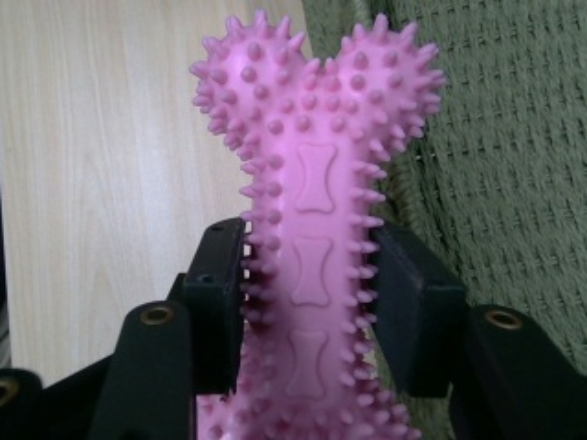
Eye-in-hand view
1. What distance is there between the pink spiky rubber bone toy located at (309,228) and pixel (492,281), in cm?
21.3 cm.
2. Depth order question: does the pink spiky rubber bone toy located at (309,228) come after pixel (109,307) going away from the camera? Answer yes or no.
No.
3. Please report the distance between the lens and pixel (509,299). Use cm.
24.7 cm.
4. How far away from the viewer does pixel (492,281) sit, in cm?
24.9 cm.
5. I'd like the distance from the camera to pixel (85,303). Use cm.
26.0 cm.
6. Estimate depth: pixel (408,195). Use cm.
25.8 cm.
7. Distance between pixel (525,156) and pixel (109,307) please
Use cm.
28.6 cm.
